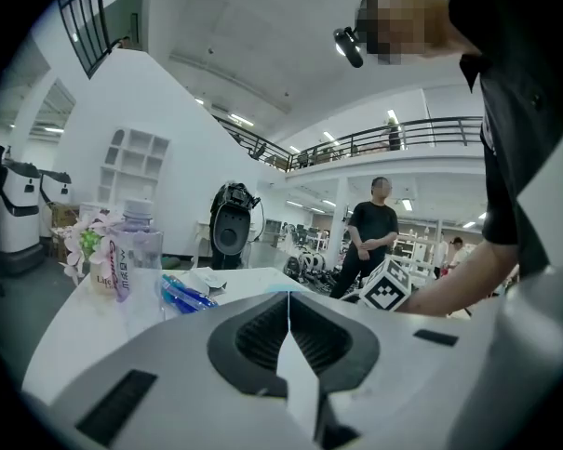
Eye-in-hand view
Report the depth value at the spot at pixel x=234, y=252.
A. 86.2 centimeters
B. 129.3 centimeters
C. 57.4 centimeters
B. 129.3 centimeters
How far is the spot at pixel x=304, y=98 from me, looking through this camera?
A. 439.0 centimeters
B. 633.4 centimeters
A. 439.0 centimeters
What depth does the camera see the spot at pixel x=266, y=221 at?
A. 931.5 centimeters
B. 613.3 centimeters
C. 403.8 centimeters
B. 613.3 centimeters
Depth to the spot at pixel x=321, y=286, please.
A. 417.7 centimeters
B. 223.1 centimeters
B. 223.1 centimeters
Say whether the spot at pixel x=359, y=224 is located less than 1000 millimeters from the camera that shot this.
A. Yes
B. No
B. No
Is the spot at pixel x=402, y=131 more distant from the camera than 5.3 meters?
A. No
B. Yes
A. No
